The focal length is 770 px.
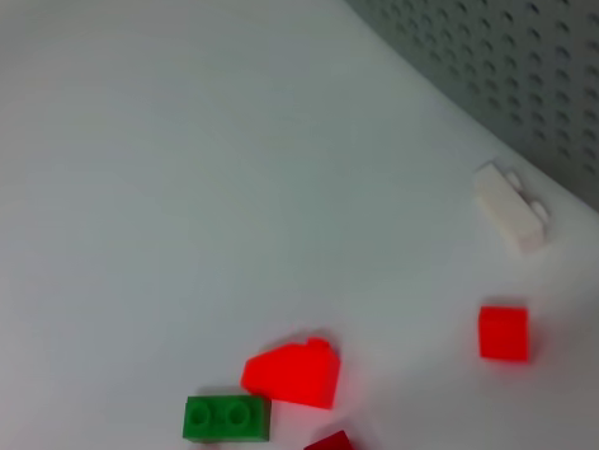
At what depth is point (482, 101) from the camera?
0.923 ft

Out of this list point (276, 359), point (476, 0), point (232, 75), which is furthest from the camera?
point (232, 75)

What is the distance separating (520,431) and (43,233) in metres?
0.231

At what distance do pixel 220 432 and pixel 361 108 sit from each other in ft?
0.488

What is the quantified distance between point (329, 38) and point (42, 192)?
15.8 cm

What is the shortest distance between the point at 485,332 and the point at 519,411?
28 mm

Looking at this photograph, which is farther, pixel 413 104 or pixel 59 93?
pixel 59 93

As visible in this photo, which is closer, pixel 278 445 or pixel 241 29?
pixel 278 445

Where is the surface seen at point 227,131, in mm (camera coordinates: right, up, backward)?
(-33, 43, -355)

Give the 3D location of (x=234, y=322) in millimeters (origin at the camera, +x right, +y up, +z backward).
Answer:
(-27, -40, -313)

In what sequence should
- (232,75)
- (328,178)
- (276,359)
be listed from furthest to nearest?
(232,75) → (328,178) → (276,359)

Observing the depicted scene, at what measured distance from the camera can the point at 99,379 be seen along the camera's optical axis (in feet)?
1.056

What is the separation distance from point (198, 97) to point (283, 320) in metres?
0.126

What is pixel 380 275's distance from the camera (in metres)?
0.301

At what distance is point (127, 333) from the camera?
12.88 inches

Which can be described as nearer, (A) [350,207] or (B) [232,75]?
(A) [350,207]

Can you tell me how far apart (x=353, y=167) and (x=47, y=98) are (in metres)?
0.179

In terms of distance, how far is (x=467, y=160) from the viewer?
1.014 ft

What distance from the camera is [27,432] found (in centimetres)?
32.2

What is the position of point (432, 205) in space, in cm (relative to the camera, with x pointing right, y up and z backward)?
(5.2, 0.8, -30.6)

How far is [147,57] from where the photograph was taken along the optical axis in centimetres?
39.2

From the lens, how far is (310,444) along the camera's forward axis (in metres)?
0.271

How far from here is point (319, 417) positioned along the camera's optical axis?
28.5cm
